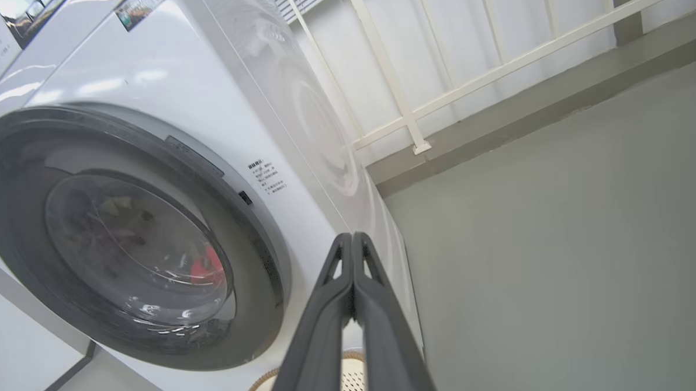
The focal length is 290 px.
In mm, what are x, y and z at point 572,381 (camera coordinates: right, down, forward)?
(367, 302, 429)

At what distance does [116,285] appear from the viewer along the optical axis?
1.751ft

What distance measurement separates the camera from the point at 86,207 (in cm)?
42.9

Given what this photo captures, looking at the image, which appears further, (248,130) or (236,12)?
(236,12)

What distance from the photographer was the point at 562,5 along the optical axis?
3.623ft

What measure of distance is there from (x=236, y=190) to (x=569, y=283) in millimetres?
664

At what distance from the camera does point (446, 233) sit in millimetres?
907

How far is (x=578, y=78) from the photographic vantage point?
1171mm

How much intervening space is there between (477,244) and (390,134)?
82.1 centimetres

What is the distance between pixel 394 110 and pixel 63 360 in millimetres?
2023

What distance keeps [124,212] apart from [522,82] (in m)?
1.56

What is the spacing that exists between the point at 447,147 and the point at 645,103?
0.65m

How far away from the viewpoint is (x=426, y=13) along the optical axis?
117.2 centimetres

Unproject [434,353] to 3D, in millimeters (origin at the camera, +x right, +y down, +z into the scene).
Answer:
(187, 342, 587)

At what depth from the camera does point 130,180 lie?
370mm

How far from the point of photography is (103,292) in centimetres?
52.1

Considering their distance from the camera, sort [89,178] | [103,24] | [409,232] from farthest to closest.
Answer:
[409,232], [89,178], [103,24]

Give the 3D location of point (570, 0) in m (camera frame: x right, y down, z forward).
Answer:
(0.833, -0.735, 1.093)

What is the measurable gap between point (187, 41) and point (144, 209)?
26.6 centimetres

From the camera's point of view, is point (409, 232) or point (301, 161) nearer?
point (301, 161)

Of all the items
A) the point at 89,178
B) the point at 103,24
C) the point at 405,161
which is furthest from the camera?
the point at 405,161

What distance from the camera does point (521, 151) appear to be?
108.5 cm
